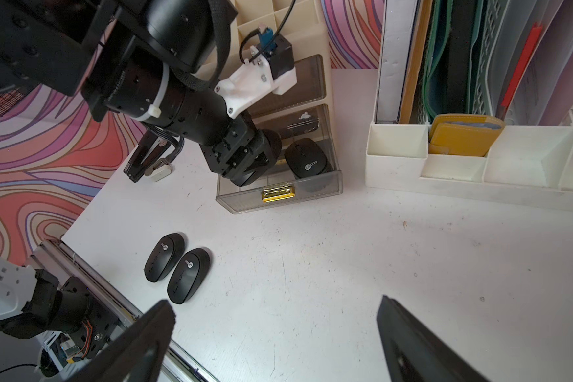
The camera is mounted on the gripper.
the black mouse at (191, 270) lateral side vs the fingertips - Left
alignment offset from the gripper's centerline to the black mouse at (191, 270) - Left: 16.7 cm / down: 23.3 cm
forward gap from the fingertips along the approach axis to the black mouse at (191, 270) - 24.3 cm
